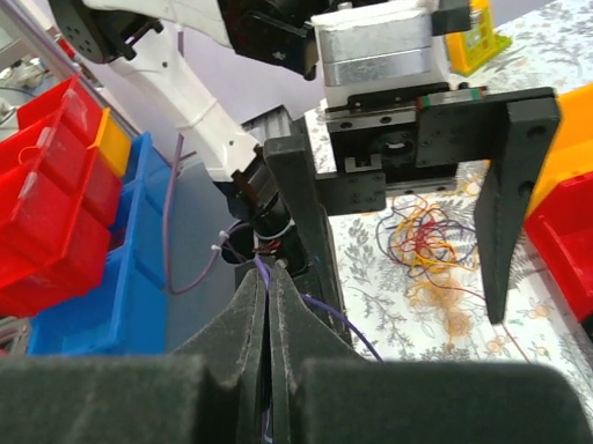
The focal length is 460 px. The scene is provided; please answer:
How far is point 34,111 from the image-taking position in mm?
759

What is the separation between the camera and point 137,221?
2.258ft

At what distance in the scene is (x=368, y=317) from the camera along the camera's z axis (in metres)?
0.538

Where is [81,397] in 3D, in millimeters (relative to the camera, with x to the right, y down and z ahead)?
(-15, 12, 31)

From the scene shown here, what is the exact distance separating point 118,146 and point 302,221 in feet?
2.064

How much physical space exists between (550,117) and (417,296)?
356 mm

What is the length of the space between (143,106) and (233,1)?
1.968 ft

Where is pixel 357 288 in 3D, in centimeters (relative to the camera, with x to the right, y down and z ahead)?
(7.5, 8.3, 57.1)

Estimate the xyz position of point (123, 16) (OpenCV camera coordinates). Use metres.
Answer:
(-0.173, -0.205, 0.441)

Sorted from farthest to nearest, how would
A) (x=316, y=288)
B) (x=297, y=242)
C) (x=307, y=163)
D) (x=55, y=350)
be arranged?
1. (x=55, y=350)
2. (x=297, y=242)
3. (x=316, y=288)
4. (x=307, y=163)

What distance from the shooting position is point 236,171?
570 millimetres

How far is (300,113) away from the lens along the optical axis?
0.920 m

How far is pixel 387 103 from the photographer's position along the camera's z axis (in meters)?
0.227

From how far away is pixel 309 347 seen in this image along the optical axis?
82 mm

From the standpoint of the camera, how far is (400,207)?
62.4 centimetres

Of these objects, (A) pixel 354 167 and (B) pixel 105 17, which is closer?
(A) pixel 354 167

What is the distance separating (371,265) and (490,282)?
0.328 m

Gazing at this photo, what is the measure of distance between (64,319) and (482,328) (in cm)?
59.6

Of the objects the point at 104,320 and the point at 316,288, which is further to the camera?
the point at 104,320

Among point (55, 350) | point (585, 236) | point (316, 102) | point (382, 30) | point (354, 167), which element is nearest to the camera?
point (382, 30)

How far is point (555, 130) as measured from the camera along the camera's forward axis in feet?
0.678

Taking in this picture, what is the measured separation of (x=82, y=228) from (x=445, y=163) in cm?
51.9
